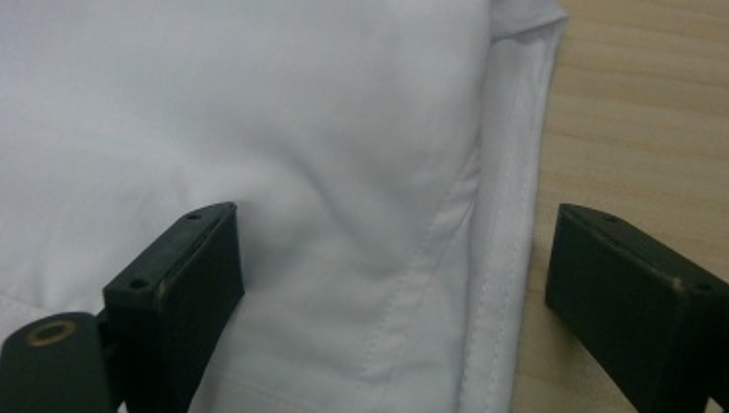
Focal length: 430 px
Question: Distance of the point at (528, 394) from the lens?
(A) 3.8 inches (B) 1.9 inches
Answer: (A) 3.8 inches

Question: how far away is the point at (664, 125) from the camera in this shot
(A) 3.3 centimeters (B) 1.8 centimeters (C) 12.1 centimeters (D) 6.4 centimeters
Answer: (C) 12.1 centimeters

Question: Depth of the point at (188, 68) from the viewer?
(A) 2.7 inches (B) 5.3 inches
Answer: (B) 5.3 inches

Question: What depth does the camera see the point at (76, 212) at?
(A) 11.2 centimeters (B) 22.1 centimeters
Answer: (A) 11.2 centimeters

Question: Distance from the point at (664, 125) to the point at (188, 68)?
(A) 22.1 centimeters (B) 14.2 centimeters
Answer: (B) 14.2 centimeters

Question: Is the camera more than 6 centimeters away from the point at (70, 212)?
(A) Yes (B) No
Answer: (A) Yes

